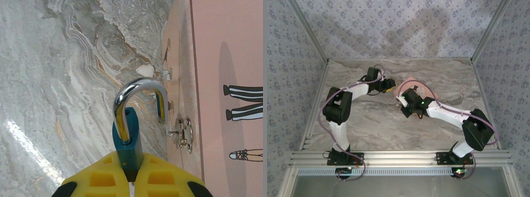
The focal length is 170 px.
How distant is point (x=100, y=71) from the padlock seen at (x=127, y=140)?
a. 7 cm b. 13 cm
b.
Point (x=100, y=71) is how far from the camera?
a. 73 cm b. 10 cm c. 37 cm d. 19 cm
d.
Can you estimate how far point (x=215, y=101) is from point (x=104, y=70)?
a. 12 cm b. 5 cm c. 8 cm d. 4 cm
a.
